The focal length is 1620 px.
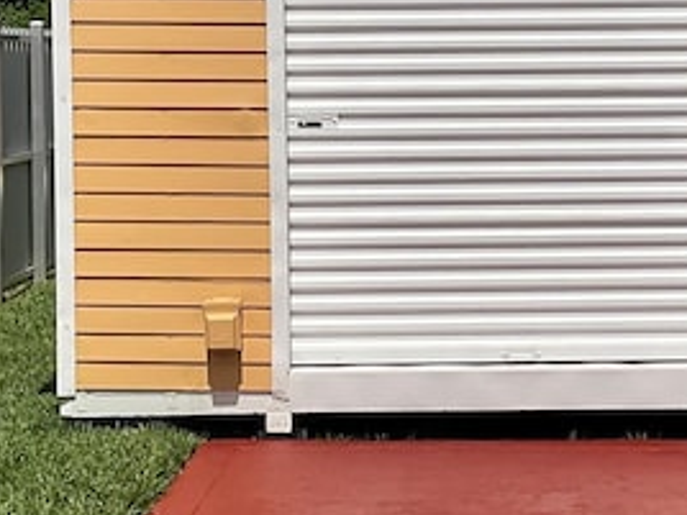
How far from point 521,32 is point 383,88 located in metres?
0.63

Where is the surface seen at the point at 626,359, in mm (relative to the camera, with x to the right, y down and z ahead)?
(1191, 435, 6789)

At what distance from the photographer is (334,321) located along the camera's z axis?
690 centimetres

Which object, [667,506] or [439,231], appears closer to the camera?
[667,506]

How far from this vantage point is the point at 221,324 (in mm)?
6781

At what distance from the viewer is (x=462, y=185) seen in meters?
6.84

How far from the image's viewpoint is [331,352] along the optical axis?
6910 millimetres

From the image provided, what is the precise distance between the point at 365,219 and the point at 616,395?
1.29 m

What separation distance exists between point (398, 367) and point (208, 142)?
123 cm

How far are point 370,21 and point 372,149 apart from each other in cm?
54

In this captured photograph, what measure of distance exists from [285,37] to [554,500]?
7.33 ft

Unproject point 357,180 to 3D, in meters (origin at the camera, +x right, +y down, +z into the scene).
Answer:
(0.06, -0.32, 6.85)

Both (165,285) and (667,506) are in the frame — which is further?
(165,285)

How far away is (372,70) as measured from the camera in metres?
6.79

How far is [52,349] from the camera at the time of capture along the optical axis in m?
8.99

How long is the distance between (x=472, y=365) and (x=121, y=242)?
5.09 ft

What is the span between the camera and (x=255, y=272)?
687 cm

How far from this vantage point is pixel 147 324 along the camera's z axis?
6.95 metres

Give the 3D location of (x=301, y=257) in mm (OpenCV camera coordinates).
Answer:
(-175, -2, 6869)

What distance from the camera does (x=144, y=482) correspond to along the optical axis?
6110 mm
